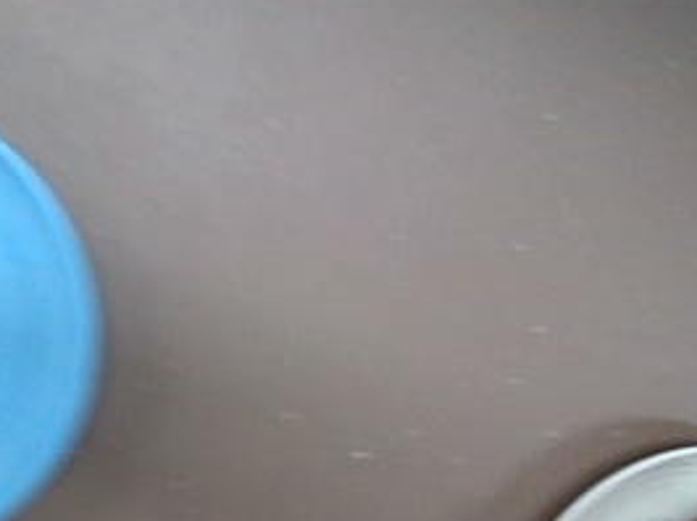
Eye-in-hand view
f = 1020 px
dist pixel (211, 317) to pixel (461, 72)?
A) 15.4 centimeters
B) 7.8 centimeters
A
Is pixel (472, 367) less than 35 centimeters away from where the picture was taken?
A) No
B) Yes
A
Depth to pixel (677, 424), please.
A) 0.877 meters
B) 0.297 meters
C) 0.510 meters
C
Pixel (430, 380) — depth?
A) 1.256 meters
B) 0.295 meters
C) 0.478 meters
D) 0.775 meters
C
